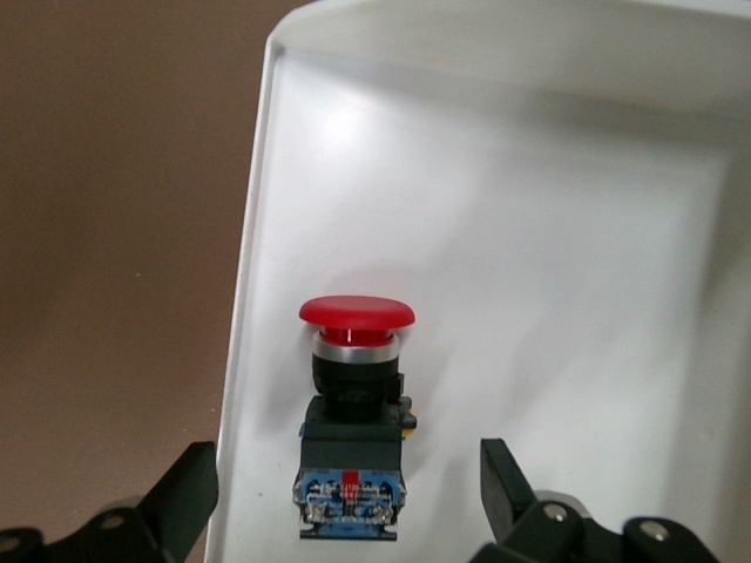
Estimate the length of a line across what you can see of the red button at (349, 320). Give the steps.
Real size ≈ 3.4 cm
Opposite edges: (306, 320), (413, 320)
Apparent size = 413 − 306 = 107 px
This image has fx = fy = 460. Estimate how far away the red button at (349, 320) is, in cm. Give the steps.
Depth = focal length × real size / apparent size = 460 × 3.4 / 107 = 14.6 cm
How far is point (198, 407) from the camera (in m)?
0.328
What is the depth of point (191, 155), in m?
0.314
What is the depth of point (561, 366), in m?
0.175
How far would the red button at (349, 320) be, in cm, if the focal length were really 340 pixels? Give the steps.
Depth = focal length × real size / apparent size = 340 × 3.4 / 107 = 10.8 cm
